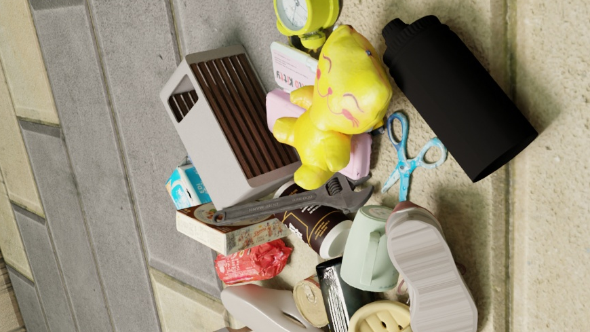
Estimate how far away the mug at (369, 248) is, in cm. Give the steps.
Edges: (371, 204), (371, 292)
Physical size ~ 12.2 cm
Size in the image = 292 - 204 = 88 px
Focal length ~ 620 px
Distance = focal length * physical size / size in the image = 620 * 12.2 / 88 = 86.0 cm
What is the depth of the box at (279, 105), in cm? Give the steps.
Edges: (272, 42), (365, 176)
Physical size ~ 23.3 cm
Size in the image = sqrt((365 - 272)**2 + (176 - 42)**2) = 163 px
Distance = focal length * physical size / size in the image = 620 * 23.3 / 163 = 88.6 cm
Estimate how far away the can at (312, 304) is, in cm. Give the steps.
Edges: (309, 276), (321, 328)
Physical size ~ 9.0 cm
Size in the image = sqrt((321 - 309)**2 + (328 - 276)**2) = 53 px
Distance = focal length * physical size / size in the image = 620 * 9.0 / 53 = 105.3 cm
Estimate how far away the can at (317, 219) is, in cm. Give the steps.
Edges: (276, 191), (343, 251)
Physical size ~ 14.1 cm
Size in the image = sqrt((343 - 276)**2 + (251 - 191)**2) = 90 px
Distance = focal length * physical size / size in the image = 620 * 14.1 / 90 = 97.1 cm
